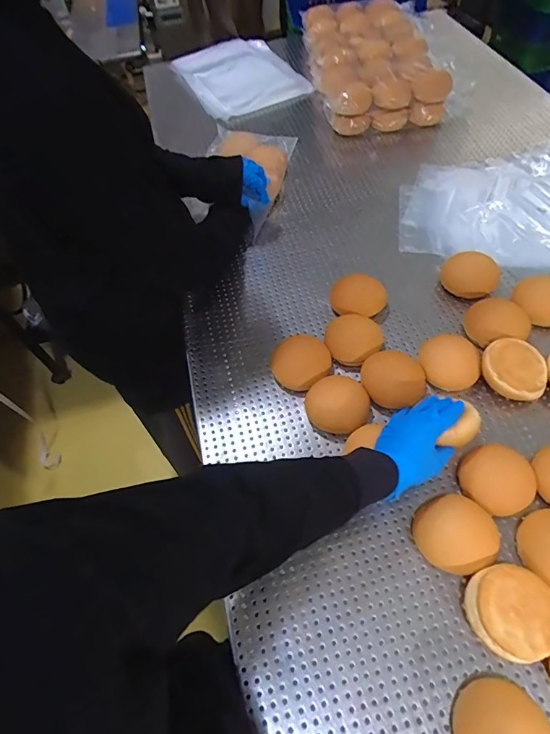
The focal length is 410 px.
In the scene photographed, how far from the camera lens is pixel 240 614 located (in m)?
0.520

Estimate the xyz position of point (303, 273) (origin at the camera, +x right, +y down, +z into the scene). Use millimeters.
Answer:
(58, -191, 851)

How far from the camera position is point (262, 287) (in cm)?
83.9

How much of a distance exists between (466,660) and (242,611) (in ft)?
0.904

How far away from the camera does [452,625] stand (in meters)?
0.511

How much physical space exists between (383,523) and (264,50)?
4.467 feet

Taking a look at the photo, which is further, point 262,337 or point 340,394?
point 262,337

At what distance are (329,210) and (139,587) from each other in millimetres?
860

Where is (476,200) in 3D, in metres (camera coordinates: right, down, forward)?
(0.444, -0.366, 0.916)

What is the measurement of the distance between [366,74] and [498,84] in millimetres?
325

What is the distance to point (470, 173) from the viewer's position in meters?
0.986

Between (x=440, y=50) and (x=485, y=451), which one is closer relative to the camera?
(x=485, y=451)

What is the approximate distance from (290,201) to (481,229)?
0.419m

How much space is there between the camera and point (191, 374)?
2.378ft

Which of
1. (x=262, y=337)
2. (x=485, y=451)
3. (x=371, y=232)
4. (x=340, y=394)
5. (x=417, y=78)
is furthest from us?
(x=417, y=78)

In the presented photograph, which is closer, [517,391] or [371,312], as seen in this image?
[517,391]

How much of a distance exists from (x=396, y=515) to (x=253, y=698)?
285 mm

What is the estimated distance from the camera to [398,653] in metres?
0.497

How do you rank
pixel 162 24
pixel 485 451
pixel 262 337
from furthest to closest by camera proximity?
pixel 162 24 > pixel 262 337 > pixel 485 451

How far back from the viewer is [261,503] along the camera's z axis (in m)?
0.409

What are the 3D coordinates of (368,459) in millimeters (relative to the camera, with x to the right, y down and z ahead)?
(117, 116, 515)

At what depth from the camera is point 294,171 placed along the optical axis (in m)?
1.018

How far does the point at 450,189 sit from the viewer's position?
37.73 inches
